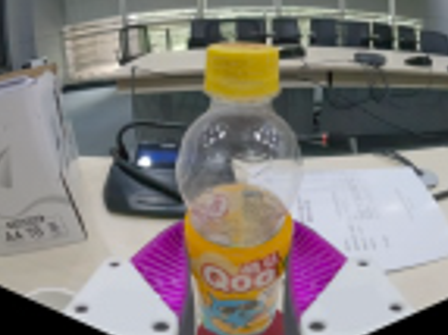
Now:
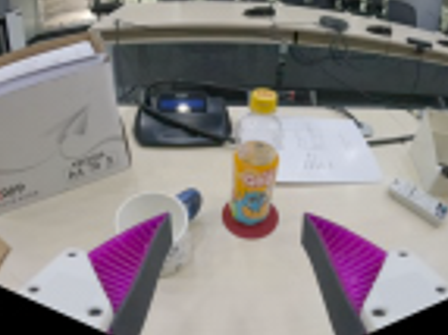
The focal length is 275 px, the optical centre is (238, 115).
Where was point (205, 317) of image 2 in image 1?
out of view
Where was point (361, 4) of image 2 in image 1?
[394, 42]
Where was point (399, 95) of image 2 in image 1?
[444, 132]
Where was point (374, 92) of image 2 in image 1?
[418, 132]
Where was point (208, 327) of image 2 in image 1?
out of view
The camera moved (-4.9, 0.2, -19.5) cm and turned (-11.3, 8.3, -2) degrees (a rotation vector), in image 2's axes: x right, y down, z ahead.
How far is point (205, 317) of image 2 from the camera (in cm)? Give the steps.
Match in image 1: out of view, so can't triangulate
Depth ≈ 26.9 cm
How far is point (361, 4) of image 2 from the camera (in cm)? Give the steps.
Match in image 1: (394, 42)
Lens distortion: too large to triangulate
Depth ≈ 538.4 cm
